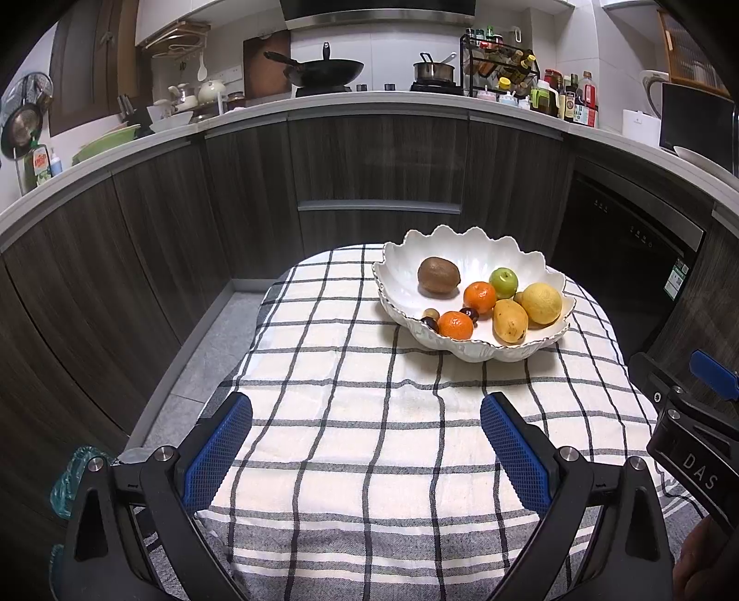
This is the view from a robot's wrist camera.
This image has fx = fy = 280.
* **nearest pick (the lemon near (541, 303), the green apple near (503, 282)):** lemon
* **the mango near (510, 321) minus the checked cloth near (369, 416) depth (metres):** 0.05
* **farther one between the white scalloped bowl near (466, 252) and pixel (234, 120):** pixel (234, 120)
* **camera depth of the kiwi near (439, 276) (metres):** 0.39
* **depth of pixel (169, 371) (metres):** 0.82
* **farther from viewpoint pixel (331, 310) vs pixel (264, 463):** pixel (331, 310)
